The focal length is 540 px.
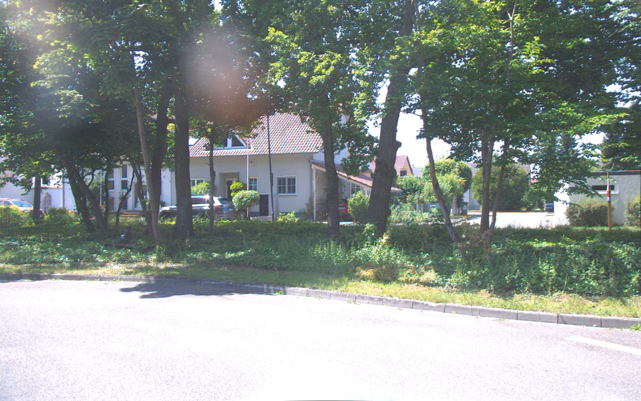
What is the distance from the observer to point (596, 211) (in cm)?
2500

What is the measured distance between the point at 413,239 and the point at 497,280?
5411 mm

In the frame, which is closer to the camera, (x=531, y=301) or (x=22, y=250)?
(x=531, y=301)

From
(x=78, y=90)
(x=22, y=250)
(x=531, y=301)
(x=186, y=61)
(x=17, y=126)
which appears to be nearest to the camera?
(x=531, y=301)

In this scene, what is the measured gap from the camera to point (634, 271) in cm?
802

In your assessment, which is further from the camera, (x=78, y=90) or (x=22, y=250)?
(x=78, y=90)

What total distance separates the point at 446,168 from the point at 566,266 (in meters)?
38.0

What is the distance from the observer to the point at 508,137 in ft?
34.0

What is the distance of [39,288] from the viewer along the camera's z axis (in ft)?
33.7

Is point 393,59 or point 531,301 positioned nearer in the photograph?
point 531,301

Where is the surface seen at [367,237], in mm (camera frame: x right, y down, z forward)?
(1077, 993, 14079)

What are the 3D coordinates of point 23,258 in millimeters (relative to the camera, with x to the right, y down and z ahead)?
(-7710, 1498, 13773)

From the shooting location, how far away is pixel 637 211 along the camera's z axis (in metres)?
23.3

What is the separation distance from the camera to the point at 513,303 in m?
7.55

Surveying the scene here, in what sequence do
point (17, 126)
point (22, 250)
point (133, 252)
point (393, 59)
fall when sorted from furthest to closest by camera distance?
point (17, 126) → point (22, 250) → point (133, 252) → point (393, 59)

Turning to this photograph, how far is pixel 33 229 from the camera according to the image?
23.5m

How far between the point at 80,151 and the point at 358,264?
12138 mm

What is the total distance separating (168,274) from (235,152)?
25.9m

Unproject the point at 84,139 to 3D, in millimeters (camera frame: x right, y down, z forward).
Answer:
(-7857, -1787, 17555)

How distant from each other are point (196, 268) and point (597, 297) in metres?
8.20

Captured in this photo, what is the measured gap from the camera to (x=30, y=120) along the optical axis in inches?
717

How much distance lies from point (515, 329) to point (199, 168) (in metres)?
33.4

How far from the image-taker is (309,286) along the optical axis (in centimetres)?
949
